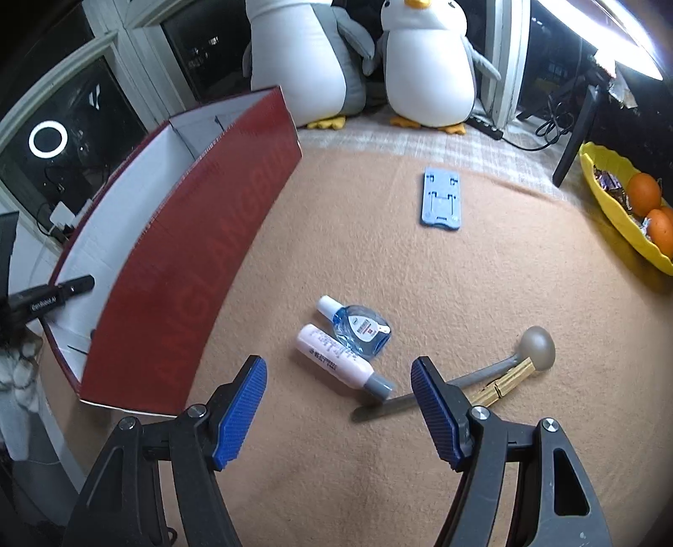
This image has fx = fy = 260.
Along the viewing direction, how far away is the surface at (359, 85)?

274 mm.

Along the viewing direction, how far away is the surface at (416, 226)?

218 mm.

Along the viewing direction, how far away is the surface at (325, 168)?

272 mm.

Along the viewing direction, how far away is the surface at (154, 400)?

141 mm.

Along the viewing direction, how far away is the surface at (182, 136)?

276 mm.

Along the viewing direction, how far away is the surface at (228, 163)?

175 mm.

